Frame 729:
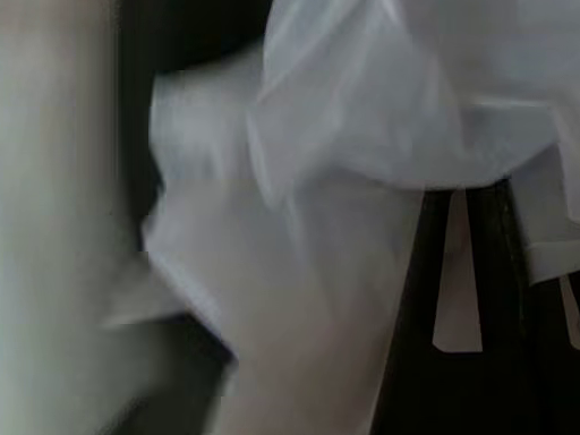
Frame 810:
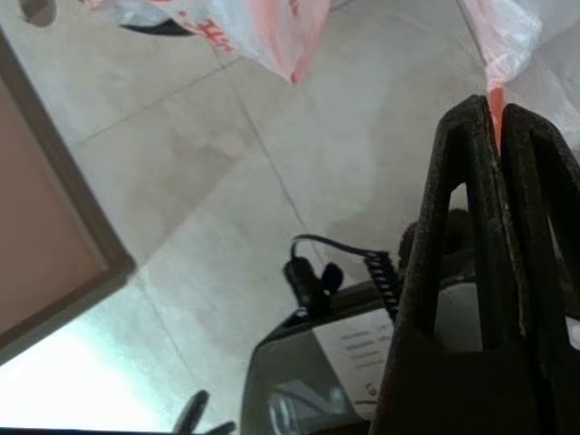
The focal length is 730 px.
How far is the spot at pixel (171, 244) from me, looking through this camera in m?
1.073m.
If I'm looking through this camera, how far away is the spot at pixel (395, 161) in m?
0.853m.
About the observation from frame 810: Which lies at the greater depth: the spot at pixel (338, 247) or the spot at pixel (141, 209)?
The spot at pixel (141, 209).
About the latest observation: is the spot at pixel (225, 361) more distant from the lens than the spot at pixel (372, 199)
Yep.
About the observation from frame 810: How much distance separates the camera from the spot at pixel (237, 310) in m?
1.054m.
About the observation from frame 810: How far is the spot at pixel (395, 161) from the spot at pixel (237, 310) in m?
0.337m.
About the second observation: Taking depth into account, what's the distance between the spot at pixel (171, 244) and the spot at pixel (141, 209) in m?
0.065m.
